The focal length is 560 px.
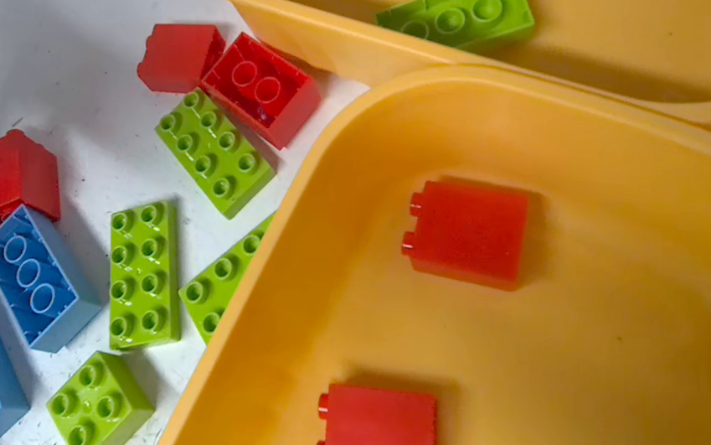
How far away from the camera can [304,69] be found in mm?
280

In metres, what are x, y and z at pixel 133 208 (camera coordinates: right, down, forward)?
(-0.111, -0.007, 0.269)

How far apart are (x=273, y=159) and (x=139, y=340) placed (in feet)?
0.329

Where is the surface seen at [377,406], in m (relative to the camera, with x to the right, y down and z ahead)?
(0.006, 0.061, 0.212)

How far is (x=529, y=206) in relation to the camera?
233mm

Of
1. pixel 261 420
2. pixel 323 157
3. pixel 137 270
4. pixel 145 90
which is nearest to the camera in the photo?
pixel 323 157

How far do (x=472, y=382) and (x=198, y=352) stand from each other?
0.117 meters

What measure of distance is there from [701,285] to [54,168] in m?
0.298

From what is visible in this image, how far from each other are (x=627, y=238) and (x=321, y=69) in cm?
15.0

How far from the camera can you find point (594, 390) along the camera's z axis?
217 millimetres

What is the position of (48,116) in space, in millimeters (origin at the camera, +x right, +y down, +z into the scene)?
(-181, -59, 307)

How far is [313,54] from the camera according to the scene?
9.91 inches

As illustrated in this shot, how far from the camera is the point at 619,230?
0.731ft

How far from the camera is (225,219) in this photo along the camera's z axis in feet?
0.876

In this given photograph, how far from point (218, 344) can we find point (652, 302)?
0.154 m

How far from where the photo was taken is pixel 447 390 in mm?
225

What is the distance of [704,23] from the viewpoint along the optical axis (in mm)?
252

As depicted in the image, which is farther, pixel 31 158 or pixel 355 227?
pixel 31 158

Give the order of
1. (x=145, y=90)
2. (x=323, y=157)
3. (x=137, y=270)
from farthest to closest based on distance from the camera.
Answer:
(x=145, y=90) > (x=137, y=270) > (x=323, y=157)

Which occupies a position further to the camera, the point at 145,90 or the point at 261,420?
the point at 145,90

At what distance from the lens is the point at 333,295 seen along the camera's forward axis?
0.771 feet

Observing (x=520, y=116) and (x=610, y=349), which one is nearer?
(x=520, y=116)

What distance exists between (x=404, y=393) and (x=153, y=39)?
0.211m
